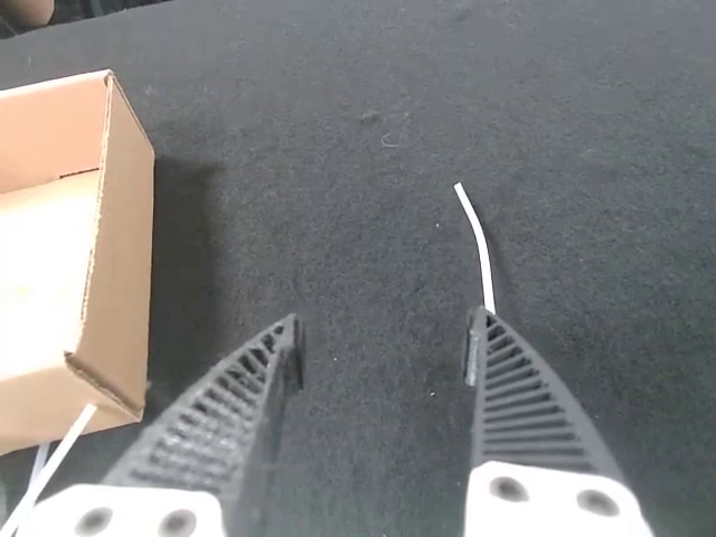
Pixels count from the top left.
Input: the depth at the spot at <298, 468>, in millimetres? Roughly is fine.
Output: about 178 mm
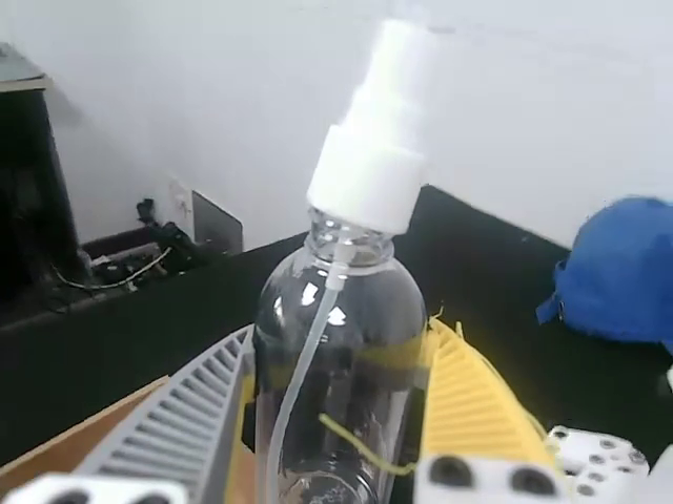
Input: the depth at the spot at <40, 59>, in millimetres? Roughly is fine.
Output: about 1422 mm
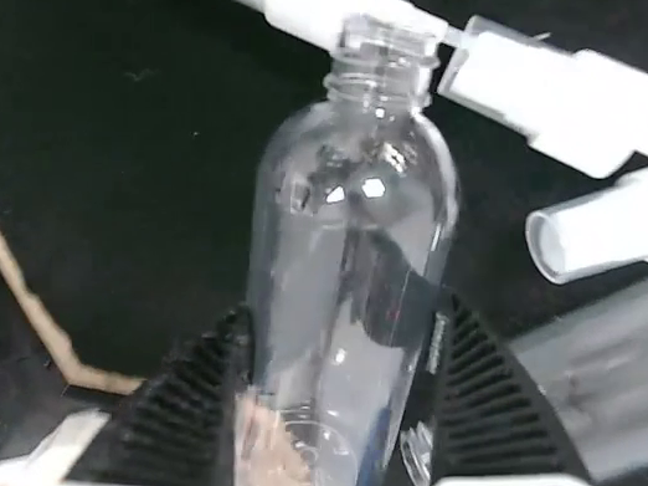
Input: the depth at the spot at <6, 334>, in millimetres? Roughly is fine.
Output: about 172 mm
